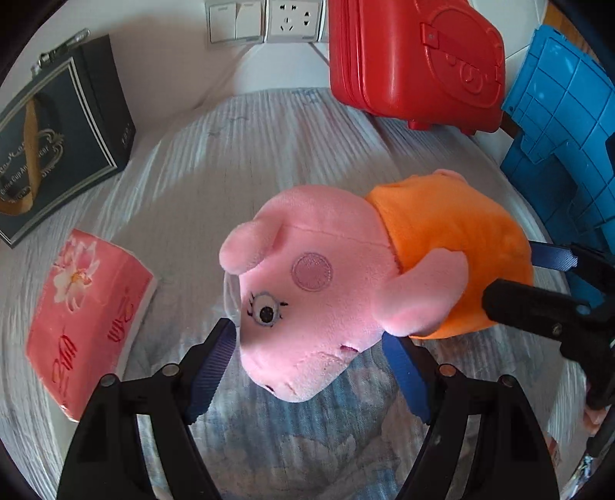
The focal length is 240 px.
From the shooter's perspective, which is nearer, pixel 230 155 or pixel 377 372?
pixel 377 372

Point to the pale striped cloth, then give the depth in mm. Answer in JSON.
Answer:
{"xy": [215, 184], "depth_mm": 202}

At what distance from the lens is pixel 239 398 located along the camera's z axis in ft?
0.412

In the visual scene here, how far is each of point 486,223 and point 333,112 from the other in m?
0.277

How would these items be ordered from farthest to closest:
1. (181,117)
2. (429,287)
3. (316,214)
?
(181,117)
(316,214)
(429,287)

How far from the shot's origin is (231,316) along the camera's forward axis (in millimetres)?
149

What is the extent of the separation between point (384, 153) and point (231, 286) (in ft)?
0.731

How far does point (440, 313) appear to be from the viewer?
8.5 centimetres

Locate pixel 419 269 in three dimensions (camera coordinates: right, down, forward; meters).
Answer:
(0.047, 0.004, 0.091)

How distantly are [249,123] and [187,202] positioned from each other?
5.61 inches

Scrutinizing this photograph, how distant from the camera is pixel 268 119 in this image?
0.262m

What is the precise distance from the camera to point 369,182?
22.1 cm

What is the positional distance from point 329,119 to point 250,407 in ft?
1.064

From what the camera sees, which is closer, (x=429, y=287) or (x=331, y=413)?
(x=429, y=287)

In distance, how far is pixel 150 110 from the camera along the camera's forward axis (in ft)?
0.788

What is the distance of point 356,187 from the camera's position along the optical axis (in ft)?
0.705

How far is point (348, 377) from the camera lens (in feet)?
0.454

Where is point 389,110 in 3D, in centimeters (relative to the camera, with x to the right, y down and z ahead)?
(9.1, -16.4, 21.1)
